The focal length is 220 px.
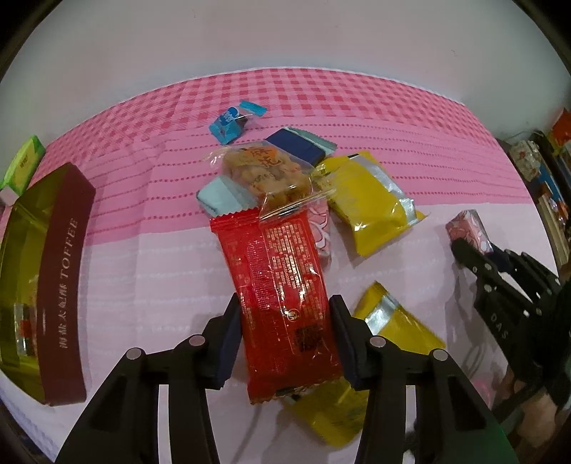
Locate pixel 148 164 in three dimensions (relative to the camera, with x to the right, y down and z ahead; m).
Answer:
(-0.146, -0.082, 0.190)

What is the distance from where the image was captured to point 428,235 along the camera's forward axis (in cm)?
17.0

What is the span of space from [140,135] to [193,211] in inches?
6.41

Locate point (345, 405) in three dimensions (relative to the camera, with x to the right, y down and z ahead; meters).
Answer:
(0.035, 0.095, 0.098)

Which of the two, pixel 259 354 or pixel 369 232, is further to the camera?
pixel 369 232

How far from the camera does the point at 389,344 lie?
72 millimetres

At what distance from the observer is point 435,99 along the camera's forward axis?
0.309 m

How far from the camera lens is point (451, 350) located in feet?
0.416

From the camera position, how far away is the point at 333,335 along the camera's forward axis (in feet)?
0.330

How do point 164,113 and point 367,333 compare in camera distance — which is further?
point 164,113

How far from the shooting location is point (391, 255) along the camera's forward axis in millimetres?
160

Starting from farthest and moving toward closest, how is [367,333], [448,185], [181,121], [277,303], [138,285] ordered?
[181,121]
[448,185]
[138,285]
[277,303]
[367,333]

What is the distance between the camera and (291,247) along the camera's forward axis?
0.373 feet

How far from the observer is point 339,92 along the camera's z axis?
0.260 metres

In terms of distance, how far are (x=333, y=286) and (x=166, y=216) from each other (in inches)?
5.74

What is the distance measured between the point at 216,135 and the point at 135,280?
0.533ft

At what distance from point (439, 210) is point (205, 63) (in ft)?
1.329
